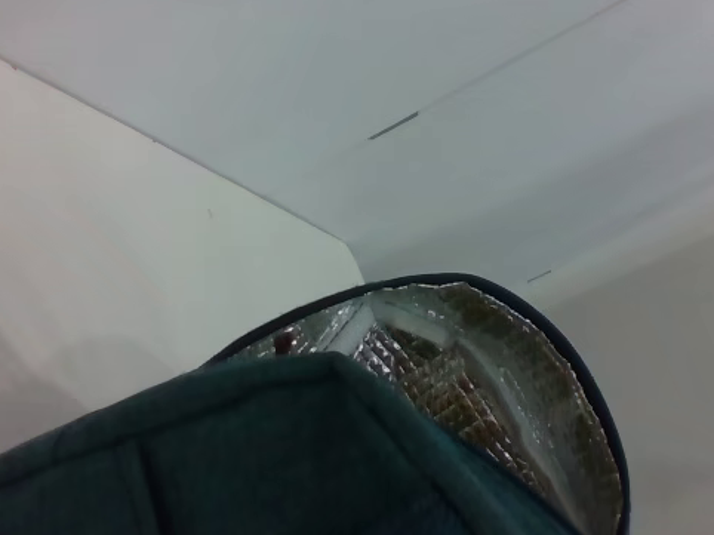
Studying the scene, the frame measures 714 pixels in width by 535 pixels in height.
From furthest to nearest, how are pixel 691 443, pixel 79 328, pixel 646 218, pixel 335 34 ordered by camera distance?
pixel 691 443
pixel 646 218
pixel 335 34
pixel 79 328

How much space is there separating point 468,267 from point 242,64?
0.686m

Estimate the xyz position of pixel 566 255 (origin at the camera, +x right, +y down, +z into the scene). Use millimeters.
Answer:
(302, -17, 1304)

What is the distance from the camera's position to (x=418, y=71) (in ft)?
2.081

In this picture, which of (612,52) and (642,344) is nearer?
(612,52)

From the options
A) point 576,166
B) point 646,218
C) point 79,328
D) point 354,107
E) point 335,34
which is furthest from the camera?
point 646,218

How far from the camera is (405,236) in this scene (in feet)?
3.163

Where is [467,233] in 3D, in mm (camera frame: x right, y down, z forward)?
(127, -39, 1038)

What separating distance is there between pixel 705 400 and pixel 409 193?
87.5 centimetres

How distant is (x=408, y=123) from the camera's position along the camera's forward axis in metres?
0.707

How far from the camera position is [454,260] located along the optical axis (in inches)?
43.99

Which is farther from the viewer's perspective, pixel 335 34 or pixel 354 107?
pixel 354 107

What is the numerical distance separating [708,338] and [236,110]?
114.0 centimetres

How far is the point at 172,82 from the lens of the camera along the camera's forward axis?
53.7 cm

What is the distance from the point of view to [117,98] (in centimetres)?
53.3

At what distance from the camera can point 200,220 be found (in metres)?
0.612

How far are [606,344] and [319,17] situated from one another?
1139 millimetres

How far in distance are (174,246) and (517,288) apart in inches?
35.62

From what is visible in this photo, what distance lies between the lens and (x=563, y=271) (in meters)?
1.385

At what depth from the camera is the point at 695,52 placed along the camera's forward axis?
783 mm

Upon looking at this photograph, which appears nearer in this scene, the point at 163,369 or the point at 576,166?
the point at 163,369

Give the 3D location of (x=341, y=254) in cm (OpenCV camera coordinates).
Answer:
(-1.5, -1.3, 89.2)

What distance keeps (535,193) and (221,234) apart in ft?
1.511
